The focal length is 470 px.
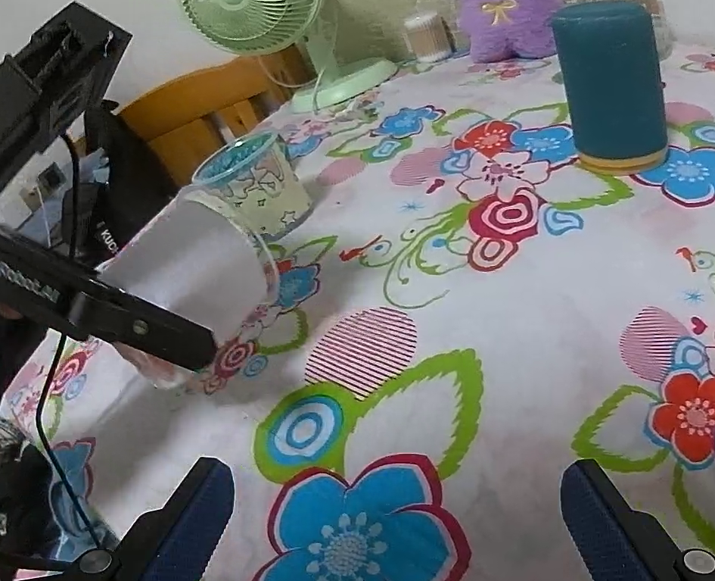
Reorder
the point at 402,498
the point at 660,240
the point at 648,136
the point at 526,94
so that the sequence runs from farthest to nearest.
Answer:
the point at 526,94 > the point at 648,136 > the point at 660,240 > the point at 402,498

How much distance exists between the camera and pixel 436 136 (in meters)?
0.40

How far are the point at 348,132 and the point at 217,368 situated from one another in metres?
0.32

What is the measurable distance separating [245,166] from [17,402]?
337 mm

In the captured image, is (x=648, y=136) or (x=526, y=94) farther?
(x=526, y=94)

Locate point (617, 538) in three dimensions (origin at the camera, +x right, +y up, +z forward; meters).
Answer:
(0.051, -0.048, 0.072)

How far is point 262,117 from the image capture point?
0.90m

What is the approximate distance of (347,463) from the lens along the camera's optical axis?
18.3 centimetres

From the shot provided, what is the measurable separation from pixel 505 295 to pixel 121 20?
111.5 cm

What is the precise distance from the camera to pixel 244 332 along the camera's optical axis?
28.5 centimetres

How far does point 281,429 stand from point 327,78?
1.922ft

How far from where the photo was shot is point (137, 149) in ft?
3.45

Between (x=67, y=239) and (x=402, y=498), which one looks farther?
(x=67, y=239)

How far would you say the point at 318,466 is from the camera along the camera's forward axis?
187mm

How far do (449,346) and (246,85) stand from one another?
805mm

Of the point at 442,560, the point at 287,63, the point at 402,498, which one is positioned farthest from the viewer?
the point at 287,63

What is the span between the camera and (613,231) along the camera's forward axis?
22.2 centimetres

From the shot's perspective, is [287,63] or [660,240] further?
[287,63]

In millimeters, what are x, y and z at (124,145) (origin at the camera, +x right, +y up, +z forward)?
(-576, 366, 1010)

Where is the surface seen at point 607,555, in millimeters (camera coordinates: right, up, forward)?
(51, -53, 74)

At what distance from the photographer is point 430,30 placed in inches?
23.67

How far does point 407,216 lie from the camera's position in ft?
1.02

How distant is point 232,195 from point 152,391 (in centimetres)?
15.0
